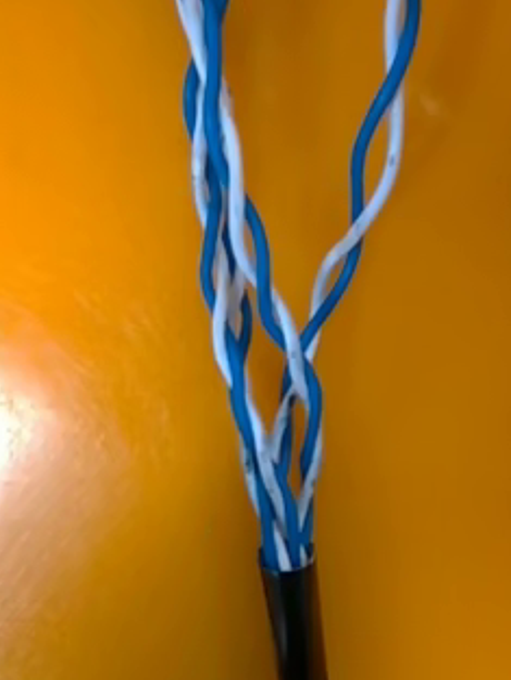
- quick q: pixel column 142, row 381 under 16 cm from the cam? Write 1 for yes and 0 for no.
- 1
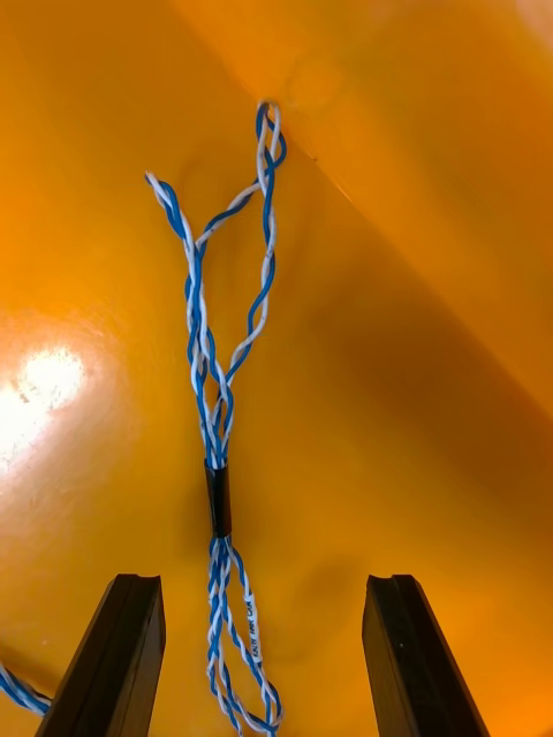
- quick q: pixel column 389, row 358 under 20 cm from the cam? Write 1 for yes and 0 for no.
- 1
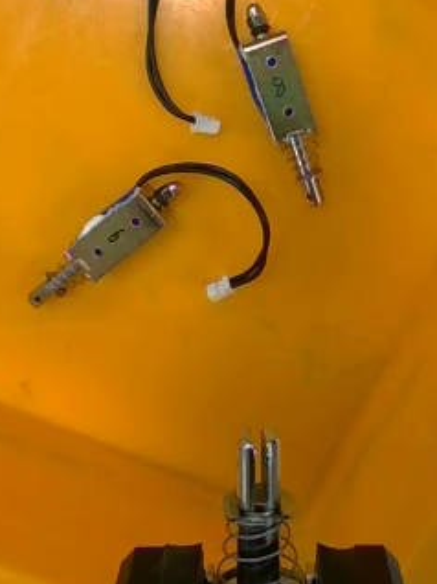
- quick q: pixel column 101, row 544 under 9 cm from the cam? Write 1 for yes and 0 for no.
- 0
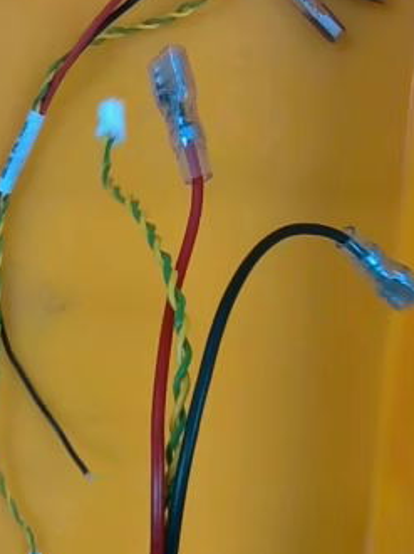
- quick q: pixel column 314, row 217 under 8 cm from the cam? Write 1 for yes and 0 for no.
- 0
